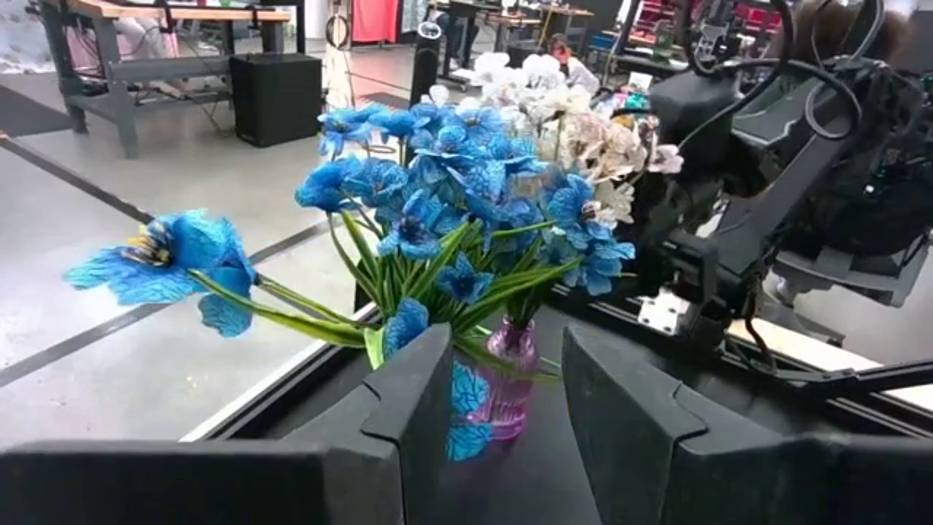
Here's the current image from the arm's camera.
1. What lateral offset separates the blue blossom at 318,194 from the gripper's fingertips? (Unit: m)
Left: 0.084 meters
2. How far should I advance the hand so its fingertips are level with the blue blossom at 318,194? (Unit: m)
0.130 meters
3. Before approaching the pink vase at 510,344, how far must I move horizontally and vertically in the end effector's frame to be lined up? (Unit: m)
Right: 0.026 meters, down: 0.158 meters
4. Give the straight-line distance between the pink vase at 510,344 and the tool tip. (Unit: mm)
325 millimeters
